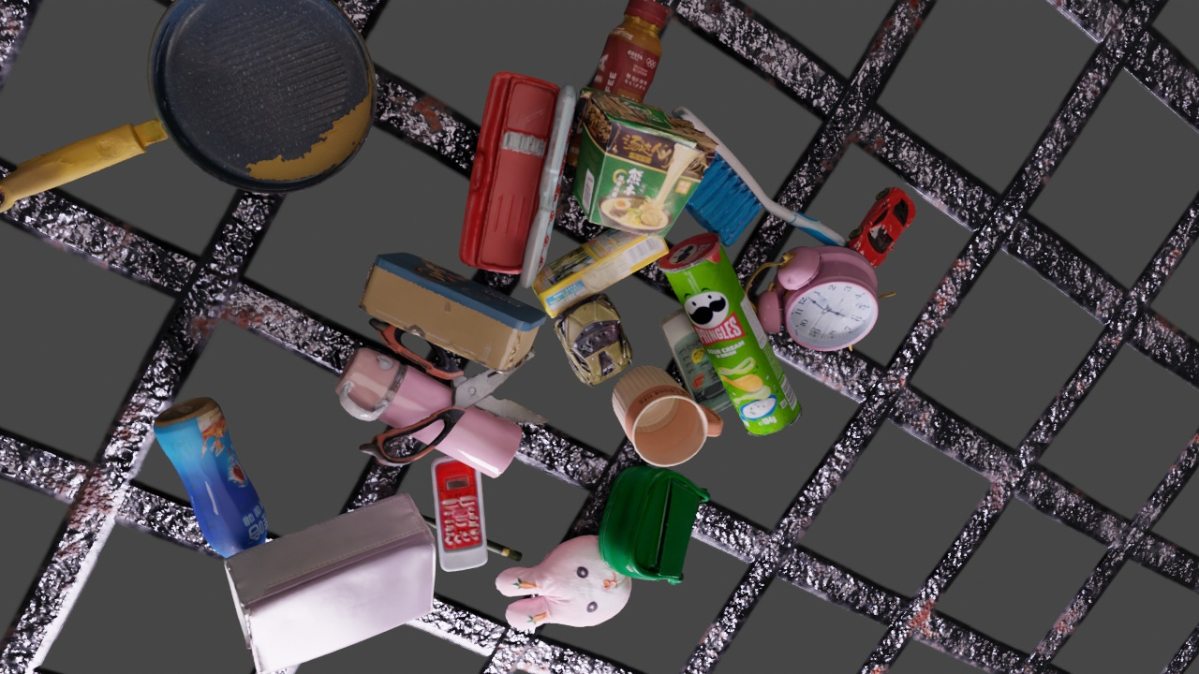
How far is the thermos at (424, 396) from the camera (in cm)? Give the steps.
Edge pixels: (342, 373), (515, 453)
Physical span parallel to the image plane: about 20.2 cm
Span in pixels = sqrt((515 - 342)^2 + (453 - 373)^2) = 191 px
Focal length: about 860 px
Distance = focal length * physical span / span in pixels = 860 * 20.2 / 191 = 91.0 cm
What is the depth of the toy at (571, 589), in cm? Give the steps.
Edge pixels: (510, 626), (621, 573)
Physical span parallel to the image plane: about 14.8 cm
Span in pixels = sqrt((621 - 510)^2 + (626 - 573)^2) = 123 px
Distance = focal length * physical span / span in pixels = 860 * 14.8 / 123 = 103.5 cm
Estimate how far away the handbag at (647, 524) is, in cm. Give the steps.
Edge pixels: (668, 468), (632, 578)
Physical span parallel to the image plane: about 13.6 cm
Span in pixels = sqrt((668 - 632)^2 + (578 - 468)^2) = 116 px
Distance = focal length * physical span / span in pixels = 860 * 13.6 / 116 = 100.8 cm
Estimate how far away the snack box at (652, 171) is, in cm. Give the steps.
Edge pixels: (643, 104), (643, 234)
Physical span parallel to the image plane: about 12.3 cm
Span in pixels = 234 - 104 = 130 px
Distance = focal length * physical span / span in pixels = 860 * 12.3 / 130 = 81.4 cm
